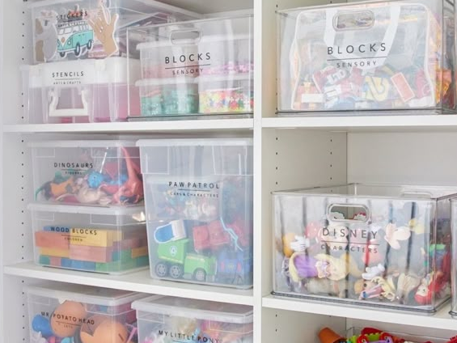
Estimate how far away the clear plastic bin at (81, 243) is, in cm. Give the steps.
Edges: (32, 237), (147, 240)
Physical size ~ 28.8 cm
Size in pixels = sqrt((147 - 32)**2 + (240 - 237)**2) = 115 px
Focal length ~ 650 px
Distance = focal length * physical size / size in pixels = 650 * 28.8 / 115 = 162.8 cm
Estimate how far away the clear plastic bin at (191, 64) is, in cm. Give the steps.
Edges: (131, 51), (253, 51)
Physical size ~ 27.2 cm
Size in pixels = 253 - 131 = 122 px
Distance = focal length * physical size / size in pixels = 650 * 27.2 / 122 = 144.9 cm
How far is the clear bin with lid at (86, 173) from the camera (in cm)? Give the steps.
Edges: (32, 173), (141, 173)
Physical size ~ 27.5 cm
Size in pixels = 141 - 32 = 109 px
Distance = focal length * physical size / size in pixels = 650 * 27.5 / 109 = 164.0 cm
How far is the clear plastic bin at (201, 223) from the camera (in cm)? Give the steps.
Edges: (198, 139), (198, 285)
Physical size ~ 32.7 cm
Size in pixels = 285 - 139 = 146 px
Distance = focal length * physical size / size in pixels = 650 * 32.7 / 146 = 145.6 cm
